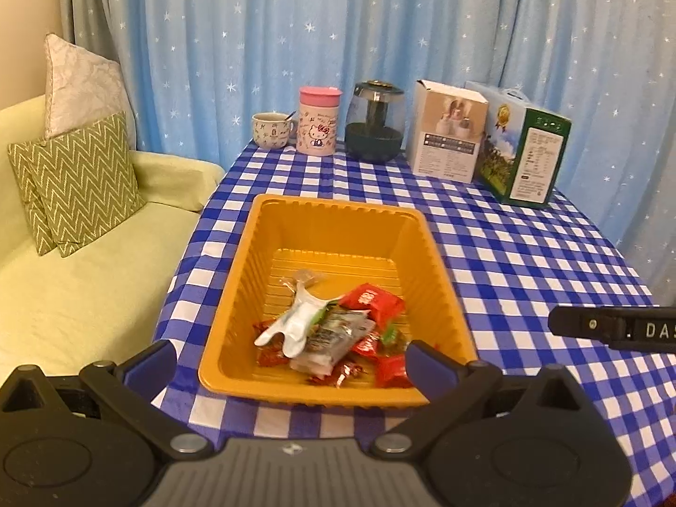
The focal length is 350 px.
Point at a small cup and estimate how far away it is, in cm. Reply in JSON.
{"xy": [271, 129], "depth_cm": 69.6}
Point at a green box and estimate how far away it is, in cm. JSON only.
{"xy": [523, 146], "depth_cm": 51.4}
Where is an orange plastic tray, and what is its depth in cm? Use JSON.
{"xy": [357, 243], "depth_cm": 43.6}
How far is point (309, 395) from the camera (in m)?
0.221
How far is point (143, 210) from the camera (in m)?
1.127
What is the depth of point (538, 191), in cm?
56.5
